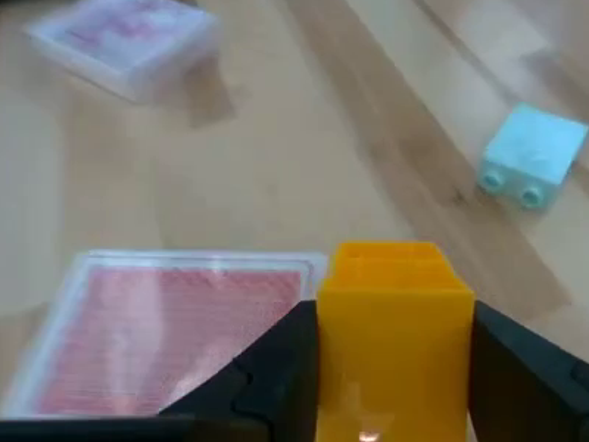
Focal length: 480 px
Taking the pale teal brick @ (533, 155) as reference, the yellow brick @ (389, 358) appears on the left side in the photo.
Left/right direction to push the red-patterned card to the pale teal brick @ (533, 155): right.
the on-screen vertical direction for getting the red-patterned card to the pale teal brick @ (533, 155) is up
